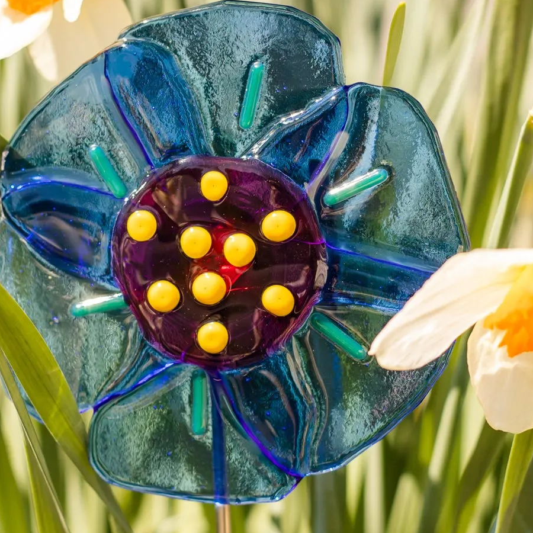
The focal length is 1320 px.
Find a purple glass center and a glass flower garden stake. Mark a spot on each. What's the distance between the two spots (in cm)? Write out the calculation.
Purple glass center: at (238, 281), depth ≈ 34.4 cm
Glass flower garden stake: at (222, 260), depth ≈ 34.2 cm
Gap in the image plane ≈ 0.7 cm
Depth gap = 34.4 − 34.2 = 0.2 cm
Total distance = √(gap in the image plane² + depth gap²) = √(0.7² + 0.2²) = 0.7 cm
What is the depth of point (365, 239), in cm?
35.2
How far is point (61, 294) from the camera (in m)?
0.370
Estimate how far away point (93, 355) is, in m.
0.371
